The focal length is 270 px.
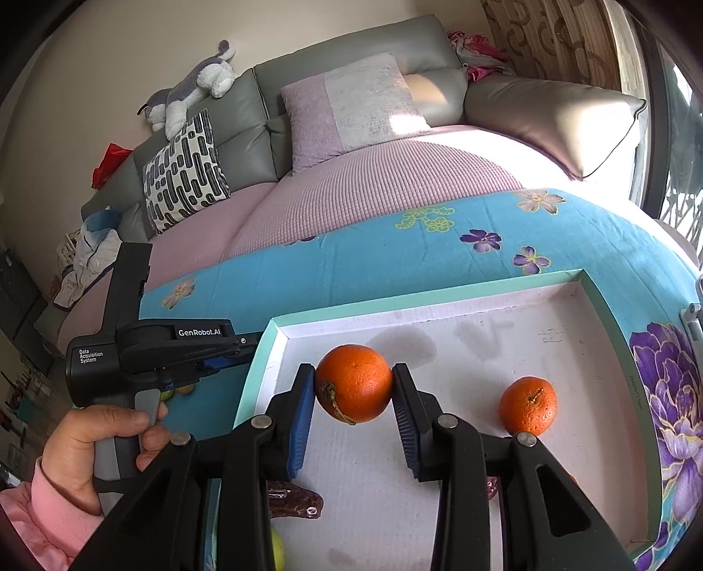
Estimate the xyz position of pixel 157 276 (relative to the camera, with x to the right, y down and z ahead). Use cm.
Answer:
(-50.0, -6.8, 56.5)

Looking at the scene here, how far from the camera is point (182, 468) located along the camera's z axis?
50mm

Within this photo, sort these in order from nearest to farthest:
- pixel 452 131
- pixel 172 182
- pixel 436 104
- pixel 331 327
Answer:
pixel 331 327 → pixel 452 131 → pixel 436 104 → pixel 172 182

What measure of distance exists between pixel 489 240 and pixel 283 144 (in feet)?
2.731

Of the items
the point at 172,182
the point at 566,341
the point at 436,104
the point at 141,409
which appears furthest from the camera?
the point at 172,182

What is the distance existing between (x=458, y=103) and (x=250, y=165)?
762mm

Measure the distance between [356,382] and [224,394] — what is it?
0.198m

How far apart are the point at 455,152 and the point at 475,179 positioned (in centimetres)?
10.8

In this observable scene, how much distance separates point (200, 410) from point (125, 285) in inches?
6.25

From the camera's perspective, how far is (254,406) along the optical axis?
19.6cm

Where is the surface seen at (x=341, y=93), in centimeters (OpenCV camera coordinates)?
(-2.6, -59.4, 59.7)

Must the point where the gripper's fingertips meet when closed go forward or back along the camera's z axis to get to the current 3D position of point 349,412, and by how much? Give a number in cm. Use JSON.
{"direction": "back", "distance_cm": 3.0}

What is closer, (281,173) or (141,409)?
(141,409)

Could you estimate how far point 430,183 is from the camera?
406mm

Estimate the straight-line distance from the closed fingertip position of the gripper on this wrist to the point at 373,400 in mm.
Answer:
30

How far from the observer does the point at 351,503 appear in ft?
0.457

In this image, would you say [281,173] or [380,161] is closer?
[380,161]

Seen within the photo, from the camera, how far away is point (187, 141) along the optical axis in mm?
719

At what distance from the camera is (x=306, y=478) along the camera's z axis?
15.9cm

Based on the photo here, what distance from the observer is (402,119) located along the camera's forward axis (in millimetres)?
581

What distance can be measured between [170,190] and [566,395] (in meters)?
1.106

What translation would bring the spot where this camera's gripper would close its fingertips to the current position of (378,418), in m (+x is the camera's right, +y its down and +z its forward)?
(0.019, 0.046, 0.047)

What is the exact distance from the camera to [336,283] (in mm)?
297

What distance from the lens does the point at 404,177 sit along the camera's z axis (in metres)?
0.431

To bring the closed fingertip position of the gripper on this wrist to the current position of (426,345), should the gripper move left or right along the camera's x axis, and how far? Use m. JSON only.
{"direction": "right", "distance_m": 0.059}

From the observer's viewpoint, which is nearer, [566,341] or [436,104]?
[566,341]

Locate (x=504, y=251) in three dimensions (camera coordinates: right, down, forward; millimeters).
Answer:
(163, -54, 248)
